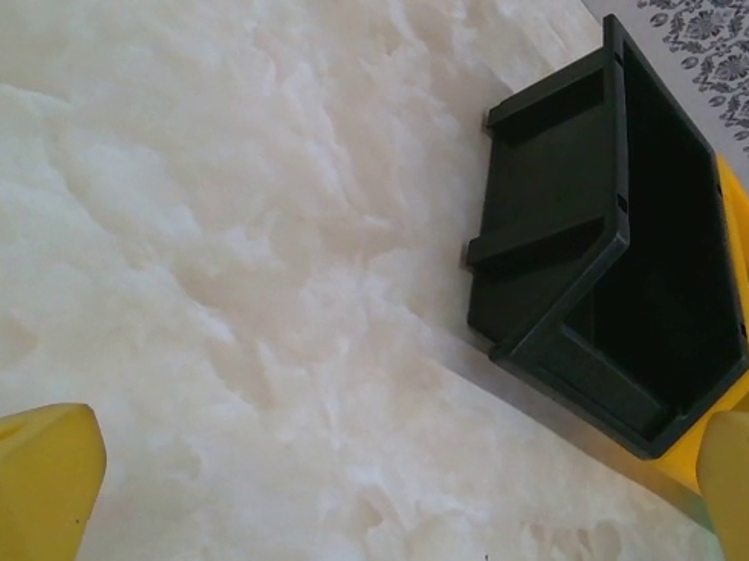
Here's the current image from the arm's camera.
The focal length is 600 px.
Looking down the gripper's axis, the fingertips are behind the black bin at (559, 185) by 7 in.
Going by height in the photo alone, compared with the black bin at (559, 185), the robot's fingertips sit lower.
